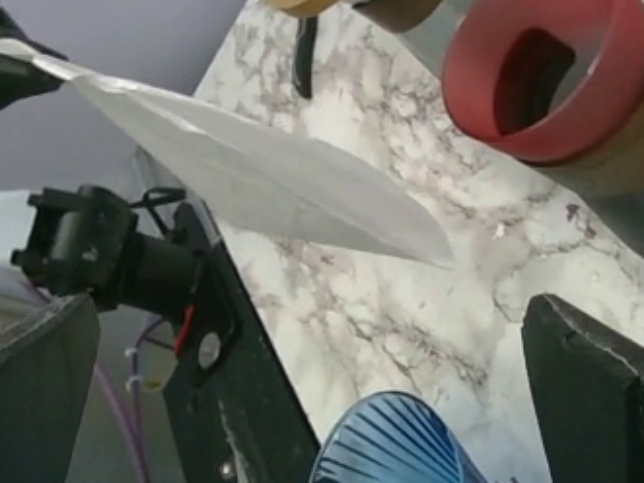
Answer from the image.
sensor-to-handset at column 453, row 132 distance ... no handset visible
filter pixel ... column 251, row 166
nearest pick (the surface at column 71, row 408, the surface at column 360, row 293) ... the surface at column 71, row 408
